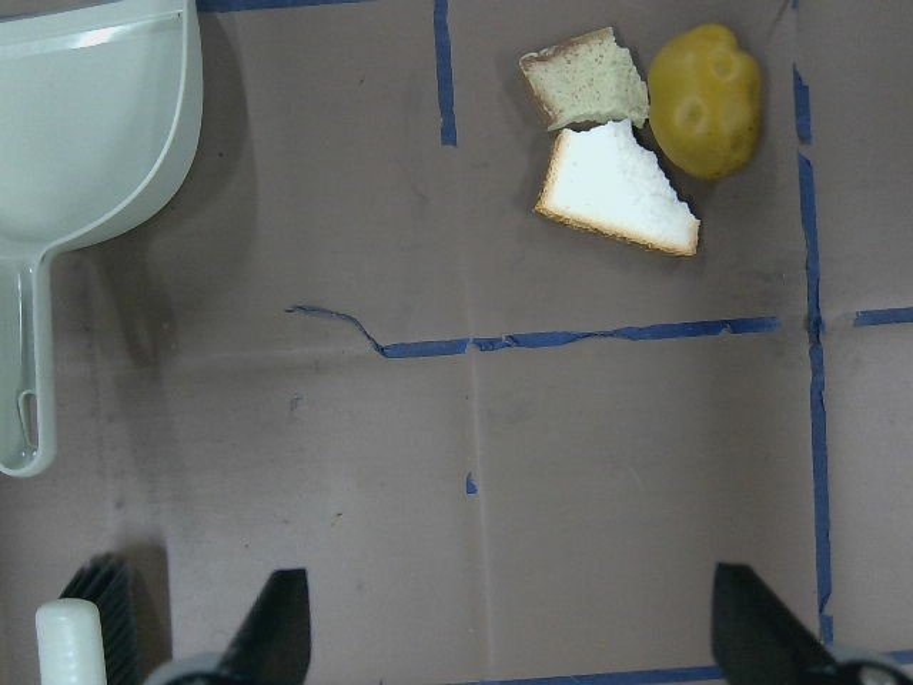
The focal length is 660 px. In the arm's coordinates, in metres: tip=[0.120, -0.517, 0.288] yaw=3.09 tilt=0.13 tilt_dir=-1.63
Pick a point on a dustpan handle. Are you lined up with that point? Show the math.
Dustpan handle: pixel (26, 356)
Where the gripper would land: (479, 436)
Gap right in the picture ≈ -0.259 m
Gap up in the picture ≈ 0.060 m
Picture right, in the arm's axes = (cos(yaw), sin(yaw)) = (cos(3.09), sin(3.09)) = (-0.999, 0.052)
Picture up, in the arm's axes = (-sin(yaw), cos(yaw)) = (-0.052, -0.999)
Move = gap right × picture right + gap up × picture up = -0.259 × (-0.999, 0.052) + 0.060 × (-0.052, -0.999) = (0.256, -0.073) m
New position = tip + move = (0.120, -0.517) + (0.256, -0.073) = (0.376, -0.590) m
Length of the move = √(0.256² + (-0.073)²) = 0.266 m
Lined up (within 0.02 m)? 0.266 ≥ 0.02, so no
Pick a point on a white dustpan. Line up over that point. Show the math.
White dustpan: pixel (100, 82)
Where the gripper would land: (479, 436)
Gap right in the picture ≈ -0.247 m
Gap up in the picture ≈ 0.242 m
Picture right, in the arm's axes = (cos(yaw), sin(yaw)) = (cos(3.09), sin(3.09)) = (-0.999, 0.052)
Picture up, in the arm's axes = (-sin(yaw), cos(yaw)) = (-0.052, -0.999)
Move = gap right × picture right + gap up × picture up = -0.247 × (-0.999, 0.052) + 0.242 × (-0.052, -0.999) = (0.234, -0.255) m
New position = tip + move = (0.120, -0.517) + (0.234, -0.255) = (0.354, -0.772) m
Length of the move = √(0.234² + (-0.255)²) = 0.346 m
Already lined up (within 0.02 m)? 0.346 ≥ 0.02, so no
